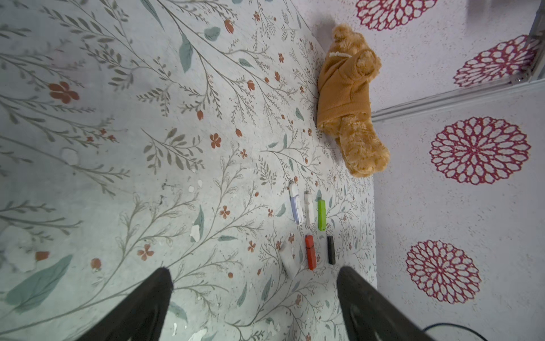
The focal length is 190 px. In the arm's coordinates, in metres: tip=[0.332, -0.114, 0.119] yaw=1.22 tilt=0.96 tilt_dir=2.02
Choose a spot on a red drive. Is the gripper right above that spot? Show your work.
Red drive: at (310, 252)
Spot straight below the gripper: (168, 241)
Gap right in the picture ≈ 0.259 m
Gap up in the picture ≈ -0.053 m
Picture right, in the arm's axes = (cos(yaw), sin(yaw)) = (cos(1.22), sin(1.22)) = (0.344, 0.939)
Picture up, in the arm's axes = (-sin(yaw), cos(yaw)) = (-0.939, 0.344)
Move = gap right × picture right + gap up × picture up = 0.259 × (0.344, 0.939) + (-0.053) × (-0.939, 0.344) = (0.139, 0.225) m
Target = tip + move = (0.332, -0.114) + (0.139, 0.225) = (0.471, 0.111) m
Length of the move = √(0.139² + 0.225²) = 0.264 m
Lined up (within 0.02 m)? 0.264 ≥ 0.02, so no
